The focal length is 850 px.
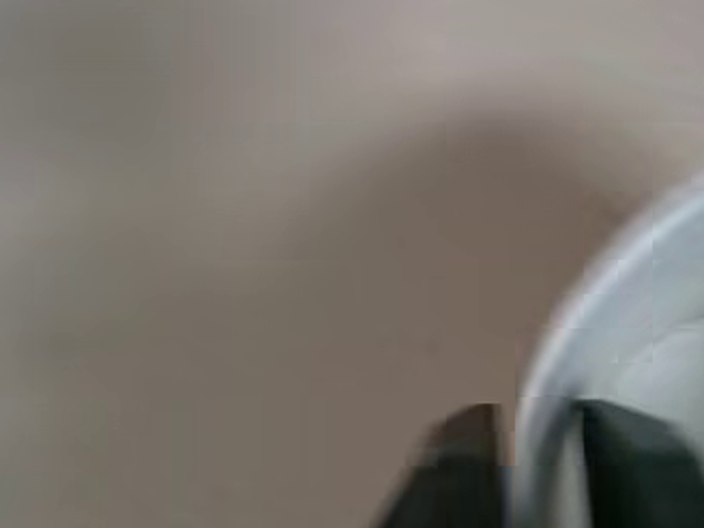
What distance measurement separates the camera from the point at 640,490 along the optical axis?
0.071 m

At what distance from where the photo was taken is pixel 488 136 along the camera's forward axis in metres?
0.163

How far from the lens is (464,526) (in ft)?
0.223

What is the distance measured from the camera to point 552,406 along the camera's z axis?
0.086m

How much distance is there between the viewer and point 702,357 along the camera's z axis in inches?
5.04

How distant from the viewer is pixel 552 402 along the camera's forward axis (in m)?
0.086
